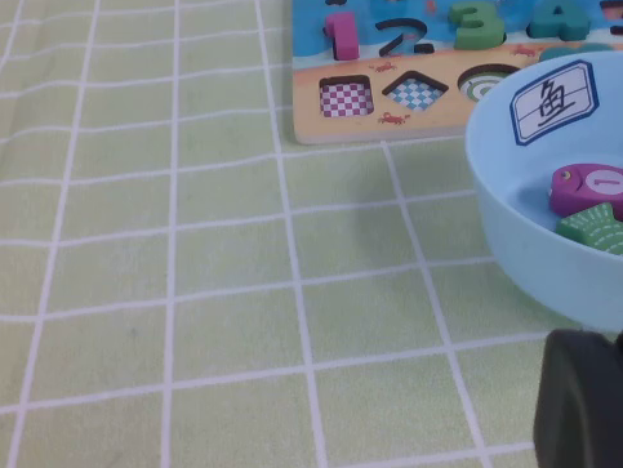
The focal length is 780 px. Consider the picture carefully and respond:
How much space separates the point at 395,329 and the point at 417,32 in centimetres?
20.7

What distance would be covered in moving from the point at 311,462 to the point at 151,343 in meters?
0.08

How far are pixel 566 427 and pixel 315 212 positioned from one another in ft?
0.74

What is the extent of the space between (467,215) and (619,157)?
6.9 centimetres

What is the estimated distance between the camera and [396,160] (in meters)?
0.35

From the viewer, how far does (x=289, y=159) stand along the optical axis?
1.165 feet

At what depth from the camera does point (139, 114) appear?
1.292ft

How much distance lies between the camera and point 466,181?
333 millimetres

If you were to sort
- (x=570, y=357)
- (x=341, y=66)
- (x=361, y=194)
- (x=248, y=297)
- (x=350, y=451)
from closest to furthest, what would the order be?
1. (x=570, y=357)
2. (x=350, y=451)
3. (x=248, y=297)
4. (x=361, y=194)
5. (x=341, y=66)

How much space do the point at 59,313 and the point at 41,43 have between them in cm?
22.3

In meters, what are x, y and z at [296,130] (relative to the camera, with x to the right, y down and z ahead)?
(-0.007, -0.048, 0.366)

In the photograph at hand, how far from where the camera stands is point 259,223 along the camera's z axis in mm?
325

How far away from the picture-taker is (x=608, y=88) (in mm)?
315

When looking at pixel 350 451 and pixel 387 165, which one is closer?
pixel 350 451

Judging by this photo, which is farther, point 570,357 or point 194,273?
point 194,273

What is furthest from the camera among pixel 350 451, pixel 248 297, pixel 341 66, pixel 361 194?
pixel 341 66

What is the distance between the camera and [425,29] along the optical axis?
16.71 inches

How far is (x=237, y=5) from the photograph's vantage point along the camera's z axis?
47.0 centimetres

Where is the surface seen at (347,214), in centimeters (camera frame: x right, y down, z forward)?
(1.5, -0.8, 32.4)

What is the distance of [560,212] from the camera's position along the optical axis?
307mm

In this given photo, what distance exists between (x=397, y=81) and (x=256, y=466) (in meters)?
0.22

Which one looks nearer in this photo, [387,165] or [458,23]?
[387,165]

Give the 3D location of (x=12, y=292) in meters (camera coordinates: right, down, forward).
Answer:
(-0.117, 0.023, 0.308)
